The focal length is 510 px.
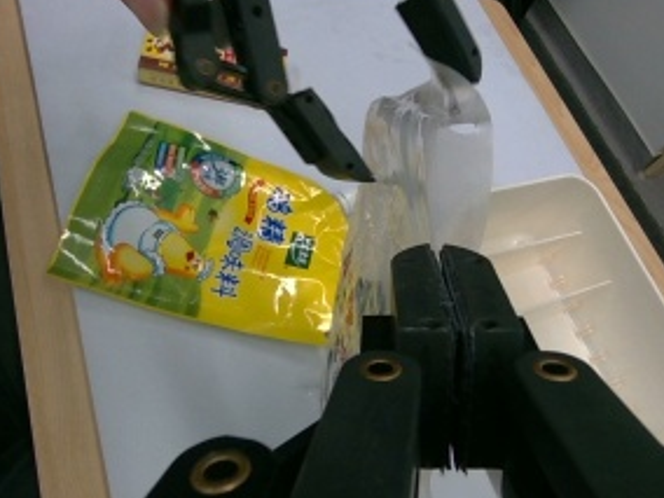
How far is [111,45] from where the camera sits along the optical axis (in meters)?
0.472

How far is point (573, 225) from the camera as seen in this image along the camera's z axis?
16.42 inches

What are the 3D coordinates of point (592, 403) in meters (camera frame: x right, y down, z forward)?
(0.032, 0.019, 0.059)

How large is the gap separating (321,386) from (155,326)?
122mm

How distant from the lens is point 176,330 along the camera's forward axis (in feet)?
1.202

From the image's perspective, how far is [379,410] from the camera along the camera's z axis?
0.062m

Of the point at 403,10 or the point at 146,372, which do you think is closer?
the point at 403,10

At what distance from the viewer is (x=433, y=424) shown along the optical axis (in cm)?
7.8

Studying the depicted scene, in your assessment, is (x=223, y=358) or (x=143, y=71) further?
(x=143, y=71)

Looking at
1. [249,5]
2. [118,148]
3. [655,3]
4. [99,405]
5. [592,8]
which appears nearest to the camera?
[249,5]

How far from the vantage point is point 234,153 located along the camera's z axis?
428mm

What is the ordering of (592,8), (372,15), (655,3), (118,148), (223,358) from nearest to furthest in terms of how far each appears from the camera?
(223,358) < (118,148) < (372,15) < (655,3) < (592,8)

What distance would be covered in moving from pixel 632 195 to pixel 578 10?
616mm

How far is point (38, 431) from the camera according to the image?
329 mm

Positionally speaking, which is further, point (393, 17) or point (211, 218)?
point (393, 17)

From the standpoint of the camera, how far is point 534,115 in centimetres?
56.0

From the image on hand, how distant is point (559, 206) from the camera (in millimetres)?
419

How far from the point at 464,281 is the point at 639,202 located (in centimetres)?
161.5

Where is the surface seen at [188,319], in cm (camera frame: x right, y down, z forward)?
(-9.9, 4.9, 36.8)

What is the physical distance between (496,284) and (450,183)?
5.6cm

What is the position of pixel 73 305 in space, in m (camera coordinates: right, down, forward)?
(-0.174, 0.038, 0.366)

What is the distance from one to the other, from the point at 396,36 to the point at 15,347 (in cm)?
47.1

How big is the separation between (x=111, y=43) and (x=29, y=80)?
0.074 m
